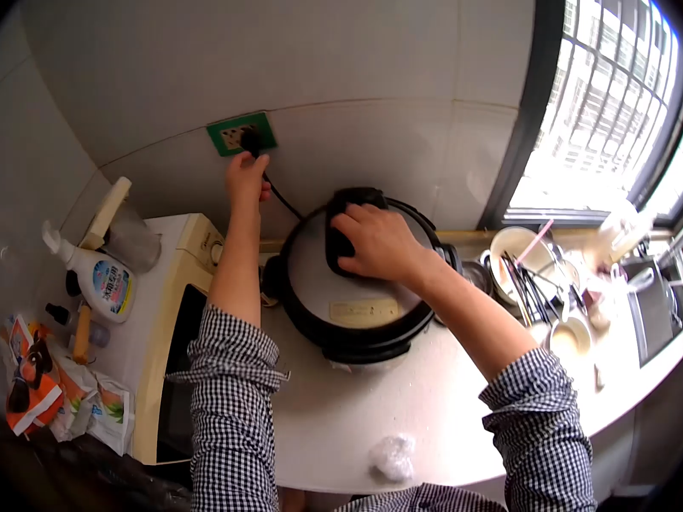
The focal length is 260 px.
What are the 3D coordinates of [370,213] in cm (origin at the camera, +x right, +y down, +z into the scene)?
(3.6, -5.3, 32.5)

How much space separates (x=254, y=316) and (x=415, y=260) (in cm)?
19.6

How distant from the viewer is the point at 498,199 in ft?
1.614

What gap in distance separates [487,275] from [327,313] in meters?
0.408

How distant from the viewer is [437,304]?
0.895ft

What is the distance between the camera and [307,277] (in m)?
0.370

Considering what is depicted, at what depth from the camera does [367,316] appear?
332mm

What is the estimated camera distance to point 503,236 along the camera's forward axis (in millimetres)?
561

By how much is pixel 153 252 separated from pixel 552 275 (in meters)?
0.847

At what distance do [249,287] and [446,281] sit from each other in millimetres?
221

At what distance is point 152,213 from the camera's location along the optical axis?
0.608 metres

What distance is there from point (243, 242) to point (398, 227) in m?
0.188

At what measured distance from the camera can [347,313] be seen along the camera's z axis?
0.338 metres

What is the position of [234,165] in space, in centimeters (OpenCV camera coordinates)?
(-16.9, -14.2, 37.3)

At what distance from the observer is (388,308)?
0.335m

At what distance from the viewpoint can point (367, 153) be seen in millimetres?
525

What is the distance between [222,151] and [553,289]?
0.757 metres

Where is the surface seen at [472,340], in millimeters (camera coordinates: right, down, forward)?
(133, 86, 234)
